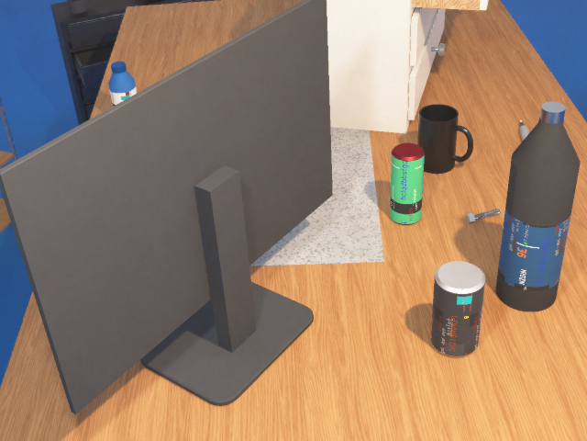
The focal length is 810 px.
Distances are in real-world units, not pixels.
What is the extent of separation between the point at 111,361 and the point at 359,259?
0.478 meters

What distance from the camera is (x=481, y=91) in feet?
5.727

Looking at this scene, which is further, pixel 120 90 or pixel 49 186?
pixel 120 90

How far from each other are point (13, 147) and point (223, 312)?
5.277 feet

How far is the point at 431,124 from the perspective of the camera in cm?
143.4

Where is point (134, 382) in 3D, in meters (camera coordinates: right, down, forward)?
(-0.218, 0.222, 1.106)

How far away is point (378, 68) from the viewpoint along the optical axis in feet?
5.082

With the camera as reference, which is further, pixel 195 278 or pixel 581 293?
pixel 581 293

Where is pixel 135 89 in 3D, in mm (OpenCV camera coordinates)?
(-329, -272, 1681)

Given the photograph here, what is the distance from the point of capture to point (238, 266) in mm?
1073

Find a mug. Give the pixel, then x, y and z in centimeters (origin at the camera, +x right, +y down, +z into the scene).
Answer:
(441,138), at (26.5, -14.7, 144.6)

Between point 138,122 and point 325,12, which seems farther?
point 325,12

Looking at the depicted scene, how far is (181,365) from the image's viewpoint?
111.4 centimetres

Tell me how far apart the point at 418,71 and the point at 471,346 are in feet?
2.243

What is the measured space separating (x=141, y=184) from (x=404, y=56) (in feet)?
2.525

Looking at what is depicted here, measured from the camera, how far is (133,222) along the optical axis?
91.6 centimetres

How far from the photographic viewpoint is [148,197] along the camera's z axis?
923 millimetres

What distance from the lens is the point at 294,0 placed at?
2247 mm
